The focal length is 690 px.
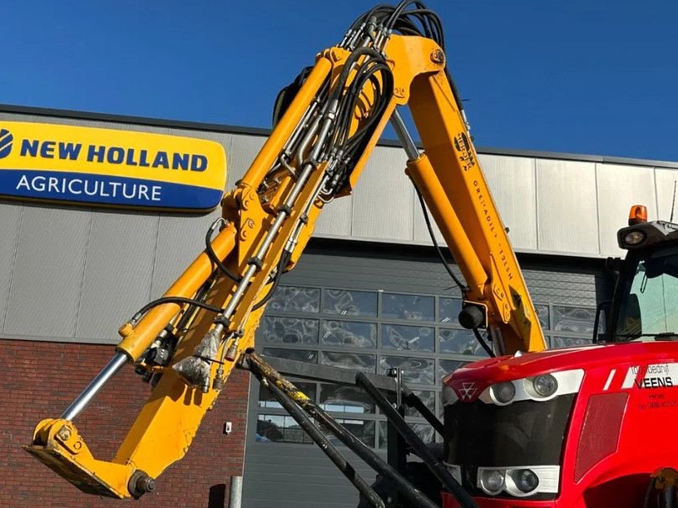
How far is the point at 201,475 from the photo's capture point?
33.6 ft

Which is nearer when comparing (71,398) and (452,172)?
(452,172)

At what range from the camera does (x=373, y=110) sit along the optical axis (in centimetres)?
470

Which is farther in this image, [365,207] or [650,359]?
[365,207]

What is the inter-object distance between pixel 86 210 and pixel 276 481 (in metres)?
5.20

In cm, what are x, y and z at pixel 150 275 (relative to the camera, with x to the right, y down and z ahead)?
(-295, 34, 1067)

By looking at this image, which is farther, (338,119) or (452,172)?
(452,172)

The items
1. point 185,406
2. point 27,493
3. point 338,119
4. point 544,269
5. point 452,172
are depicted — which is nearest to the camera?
point 185,406

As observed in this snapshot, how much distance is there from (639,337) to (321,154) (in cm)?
247

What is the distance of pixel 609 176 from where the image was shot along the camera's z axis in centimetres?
1225

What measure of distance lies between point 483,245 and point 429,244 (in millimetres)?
6029

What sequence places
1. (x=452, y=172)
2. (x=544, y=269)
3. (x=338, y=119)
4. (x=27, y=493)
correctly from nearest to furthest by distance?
(x=338, y=119) < (x=452, y=172) < (x=27, y=493) < (x=544, y=269)

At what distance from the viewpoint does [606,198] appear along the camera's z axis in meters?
12.1

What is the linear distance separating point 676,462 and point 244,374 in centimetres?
779

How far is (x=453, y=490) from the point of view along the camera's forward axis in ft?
12.3

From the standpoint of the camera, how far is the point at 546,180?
12.0 m

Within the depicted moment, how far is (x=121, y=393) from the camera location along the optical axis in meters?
10.2

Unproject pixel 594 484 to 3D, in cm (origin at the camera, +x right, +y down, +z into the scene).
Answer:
(126, 114, 348)

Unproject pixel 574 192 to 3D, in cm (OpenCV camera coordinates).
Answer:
(406, -107, 1205)

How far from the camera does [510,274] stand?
5593 mm

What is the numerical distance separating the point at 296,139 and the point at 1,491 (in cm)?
843

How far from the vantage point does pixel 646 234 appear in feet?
15.9

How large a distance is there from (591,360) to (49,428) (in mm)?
2706
